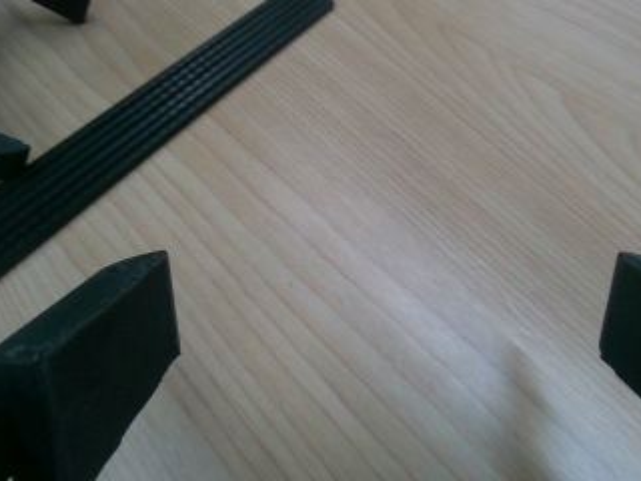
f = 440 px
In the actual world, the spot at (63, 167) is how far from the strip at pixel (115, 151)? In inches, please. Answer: Roughly 0.8 in.
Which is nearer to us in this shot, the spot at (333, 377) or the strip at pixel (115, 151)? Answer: The spot at (333, 377).
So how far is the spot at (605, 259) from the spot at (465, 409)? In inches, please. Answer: Roughly 2.6 in.
